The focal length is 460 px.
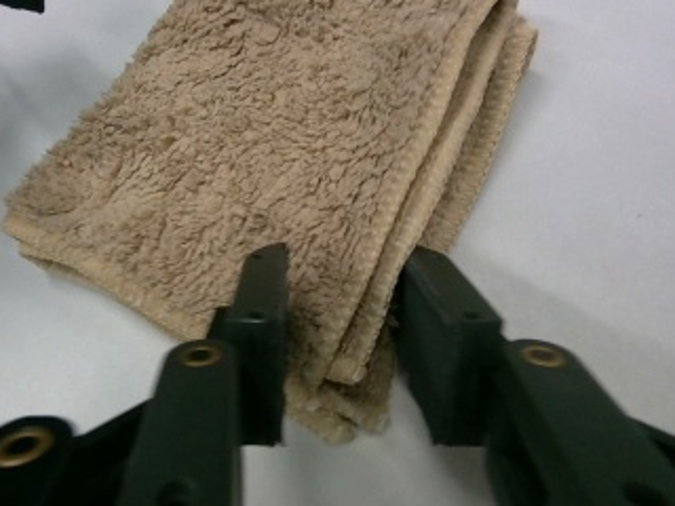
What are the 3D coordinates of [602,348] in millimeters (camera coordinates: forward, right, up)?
(102, 56, -21)

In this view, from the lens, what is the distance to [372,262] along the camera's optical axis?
0.289ft

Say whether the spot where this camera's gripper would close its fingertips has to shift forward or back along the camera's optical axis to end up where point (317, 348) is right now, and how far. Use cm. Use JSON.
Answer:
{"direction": "back", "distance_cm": 2.7}

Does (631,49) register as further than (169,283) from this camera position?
Yes

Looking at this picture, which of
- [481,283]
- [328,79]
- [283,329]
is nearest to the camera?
[283,329]

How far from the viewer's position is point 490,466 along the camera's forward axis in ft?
0.24

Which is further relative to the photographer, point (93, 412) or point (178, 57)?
point (178, 57)

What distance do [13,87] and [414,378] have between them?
0.768 ft

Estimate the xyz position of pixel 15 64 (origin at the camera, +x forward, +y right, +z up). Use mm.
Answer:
(219, -162, 96)

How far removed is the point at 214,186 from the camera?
0.11 meters

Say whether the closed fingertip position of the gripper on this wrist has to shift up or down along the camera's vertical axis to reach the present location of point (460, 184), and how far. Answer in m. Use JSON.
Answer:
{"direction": "up", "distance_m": 0.023}

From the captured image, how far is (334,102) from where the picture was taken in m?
0.13

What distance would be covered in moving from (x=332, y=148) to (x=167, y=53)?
7.9 cm

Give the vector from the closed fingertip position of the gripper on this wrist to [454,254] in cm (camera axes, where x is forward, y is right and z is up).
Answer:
(0.4, 2.8, 0.6)

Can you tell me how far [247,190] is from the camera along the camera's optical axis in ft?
0.35

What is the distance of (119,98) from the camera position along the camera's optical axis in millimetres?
148

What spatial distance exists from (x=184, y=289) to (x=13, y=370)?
8.0cm

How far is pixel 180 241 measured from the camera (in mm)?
105

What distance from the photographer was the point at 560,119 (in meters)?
0.13

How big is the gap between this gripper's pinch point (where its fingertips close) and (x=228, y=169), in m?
0.04

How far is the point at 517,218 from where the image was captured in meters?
0.12

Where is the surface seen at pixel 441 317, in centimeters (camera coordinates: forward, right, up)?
(7.2, 1.6, -1.0)

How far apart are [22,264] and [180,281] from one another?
0.307 ft

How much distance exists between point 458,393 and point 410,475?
0.04 meters

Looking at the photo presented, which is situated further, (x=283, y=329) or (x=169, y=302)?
(x=169, y=302)

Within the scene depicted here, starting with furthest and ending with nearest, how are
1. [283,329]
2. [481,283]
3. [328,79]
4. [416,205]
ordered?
1. [328,79]
2. [481,283]
3. [416,205]
4. [283,329]

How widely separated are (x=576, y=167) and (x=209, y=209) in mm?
94
